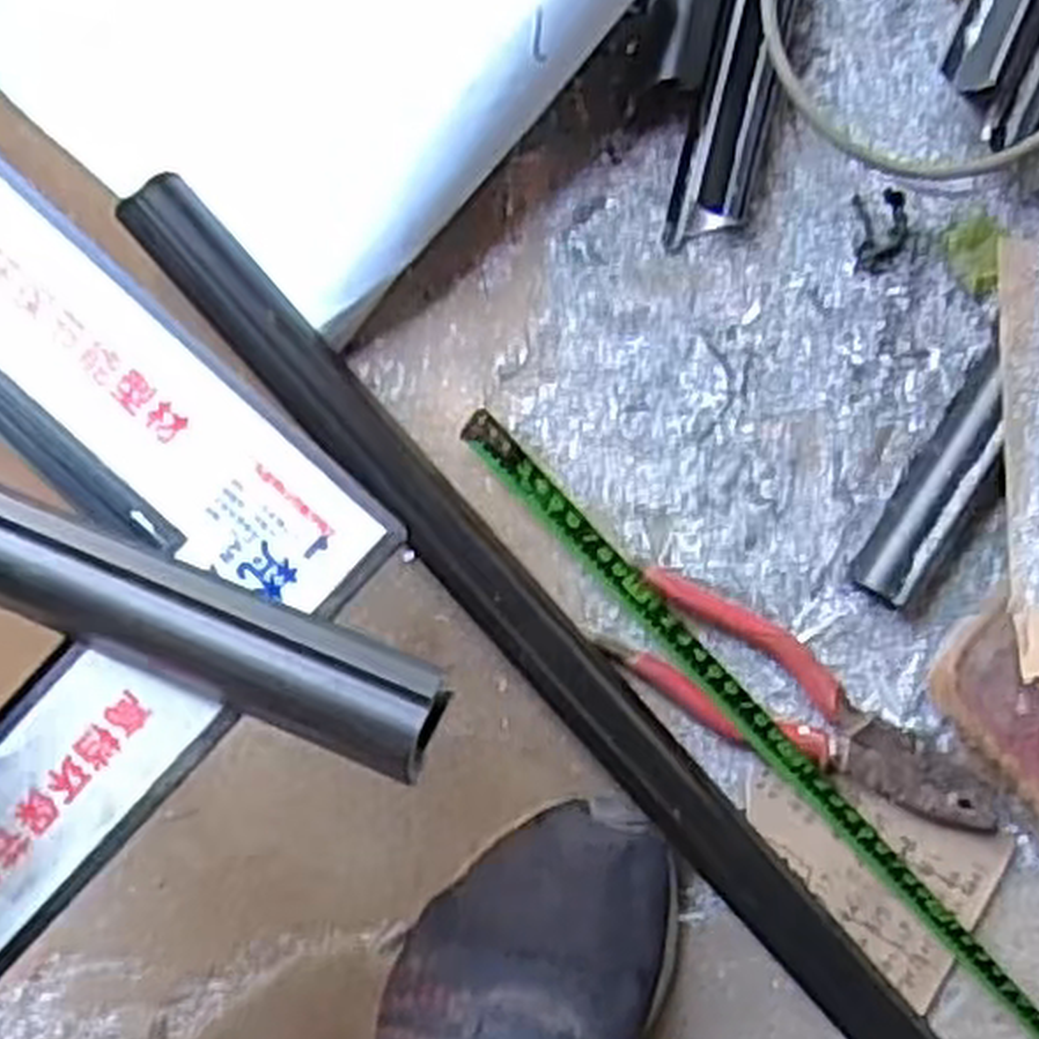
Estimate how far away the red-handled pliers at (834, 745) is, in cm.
54.3
